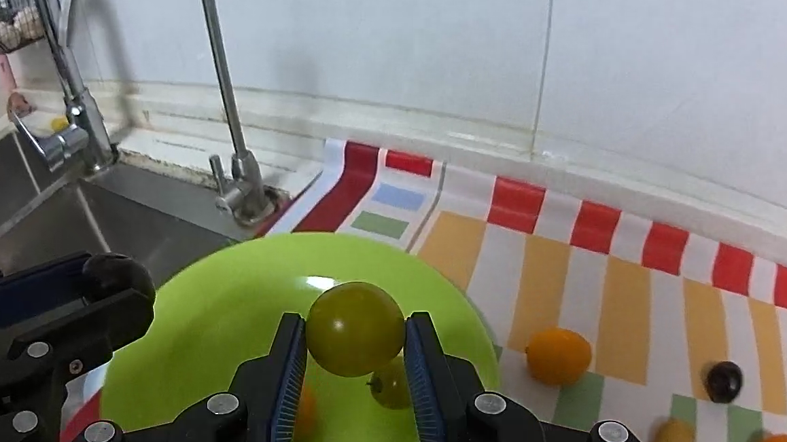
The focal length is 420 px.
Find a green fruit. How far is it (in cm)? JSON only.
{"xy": [354, 332], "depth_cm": 11.3}
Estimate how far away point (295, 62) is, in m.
0.371
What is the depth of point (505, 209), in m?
0.323
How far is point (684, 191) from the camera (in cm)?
26.1
